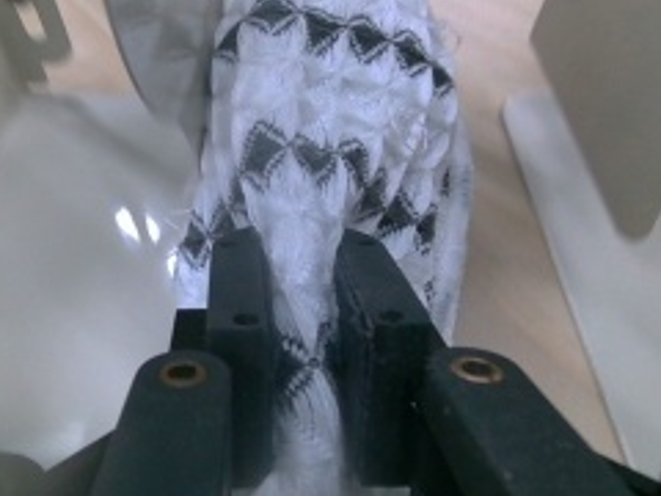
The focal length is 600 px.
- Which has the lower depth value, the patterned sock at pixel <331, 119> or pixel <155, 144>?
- the patterned sock at pixel <331, 119>
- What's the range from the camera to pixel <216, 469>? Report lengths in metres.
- 0.056 meters
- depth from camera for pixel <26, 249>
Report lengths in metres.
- 0.167 meters
